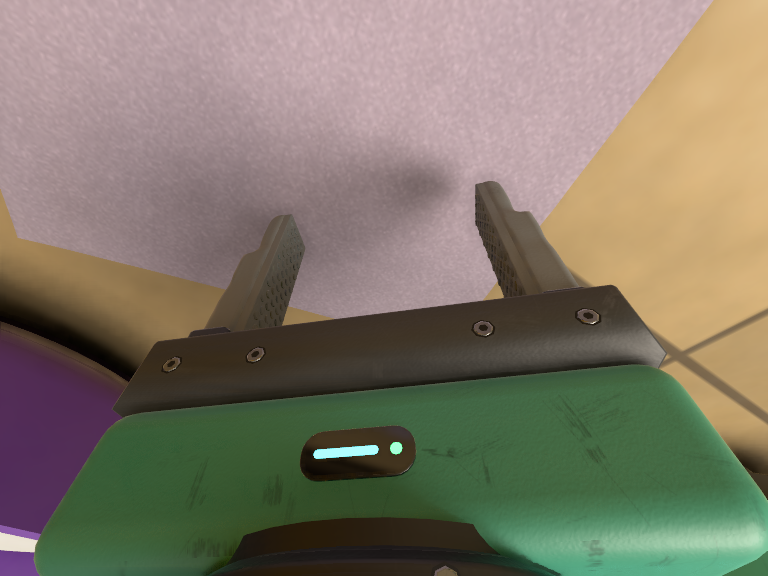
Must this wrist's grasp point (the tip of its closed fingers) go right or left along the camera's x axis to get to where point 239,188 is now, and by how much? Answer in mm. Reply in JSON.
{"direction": "left", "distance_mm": 76}

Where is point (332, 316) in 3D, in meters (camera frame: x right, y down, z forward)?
(-0.036, 0.020, 0.244)

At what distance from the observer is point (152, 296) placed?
234mm

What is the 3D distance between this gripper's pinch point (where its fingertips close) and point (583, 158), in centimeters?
10.4

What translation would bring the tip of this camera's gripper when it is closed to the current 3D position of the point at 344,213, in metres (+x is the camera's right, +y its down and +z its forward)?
(-0.022, -0.009, 0.030)

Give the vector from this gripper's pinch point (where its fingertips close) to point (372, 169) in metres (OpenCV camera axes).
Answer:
(-0.006, -0.027, 0.014)

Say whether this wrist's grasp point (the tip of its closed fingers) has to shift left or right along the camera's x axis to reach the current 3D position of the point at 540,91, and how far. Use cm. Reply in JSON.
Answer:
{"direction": "right", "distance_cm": 6.9}

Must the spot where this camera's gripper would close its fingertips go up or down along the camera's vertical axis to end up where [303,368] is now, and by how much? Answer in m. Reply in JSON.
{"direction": "down", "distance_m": 0.050}

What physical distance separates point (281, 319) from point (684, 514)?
0.387ft

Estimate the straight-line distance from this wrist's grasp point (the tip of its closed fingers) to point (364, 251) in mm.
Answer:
49

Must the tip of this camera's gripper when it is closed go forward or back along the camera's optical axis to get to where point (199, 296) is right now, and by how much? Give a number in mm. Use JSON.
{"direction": "forward", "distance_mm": 72}

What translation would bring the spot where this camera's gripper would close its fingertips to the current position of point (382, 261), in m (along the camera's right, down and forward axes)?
(-0.001, 0.016, 0.052)

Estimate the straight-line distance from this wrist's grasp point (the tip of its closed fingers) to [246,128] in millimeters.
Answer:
77

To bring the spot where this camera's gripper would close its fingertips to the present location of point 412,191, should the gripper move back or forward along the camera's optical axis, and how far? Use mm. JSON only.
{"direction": "forward", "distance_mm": 21}

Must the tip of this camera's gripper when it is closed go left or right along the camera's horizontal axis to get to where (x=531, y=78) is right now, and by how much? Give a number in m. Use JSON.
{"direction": "right", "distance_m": 0.063}

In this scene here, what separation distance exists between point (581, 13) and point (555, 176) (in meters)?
0.07

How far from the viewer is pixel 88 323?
0.25 m

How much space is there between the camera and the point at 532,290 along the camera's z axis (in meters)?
0.10

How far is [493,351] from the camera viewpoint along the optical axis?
0.07 metres

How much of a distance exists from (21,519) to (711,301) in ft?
1.30
